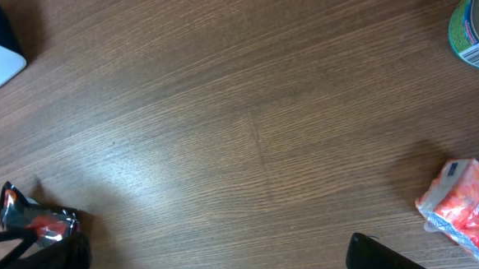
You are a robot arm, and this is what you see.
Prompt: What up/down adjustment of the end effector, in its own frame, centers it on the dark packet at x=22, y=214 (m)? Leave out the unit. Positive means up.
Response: -0.150

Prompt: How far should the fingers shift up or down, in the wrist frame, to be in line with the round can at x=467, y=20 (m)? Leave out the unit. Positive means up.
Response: 0.075

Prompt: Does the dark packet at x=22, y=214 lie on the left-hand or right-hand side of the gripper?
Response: left

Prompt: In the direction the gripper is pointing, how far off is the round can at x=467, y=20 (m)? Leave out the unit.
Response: 0.151

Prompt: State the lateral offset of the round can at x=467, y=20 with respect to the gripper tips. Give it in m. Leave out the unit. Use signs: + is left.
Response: -0.186

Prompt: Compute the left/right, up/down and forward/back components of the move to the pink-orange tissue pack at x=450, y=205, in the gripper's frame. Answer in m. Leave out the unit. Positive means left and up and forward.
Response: -0.173, -0.050, 0.091

